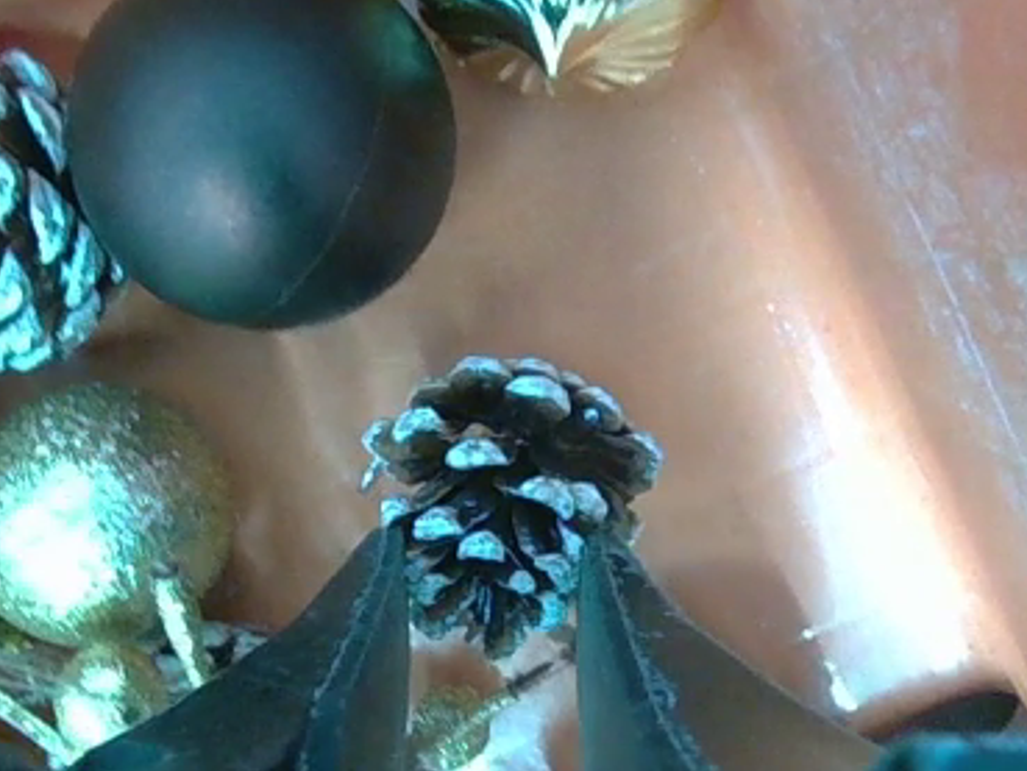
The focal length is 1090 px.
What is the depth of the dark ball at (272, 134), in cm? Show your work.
Physical size ≈ 4.6 cm
Edge pixels: (68, 134), (455, 134)
Size in pixels = 455 − 68 = 387 px
Depth = focal length × physical size / size in pixels = 1090 × 4.6 / 387 = 13.0 cm
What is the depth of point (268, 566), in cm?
18.4
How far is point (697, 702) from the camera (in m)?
0.086
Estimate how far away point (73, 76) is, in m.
0.131
